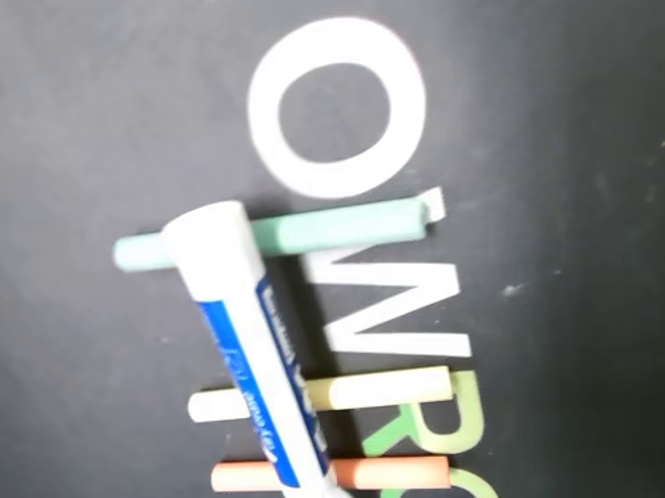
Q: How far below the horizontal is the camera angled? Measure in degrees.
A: 66
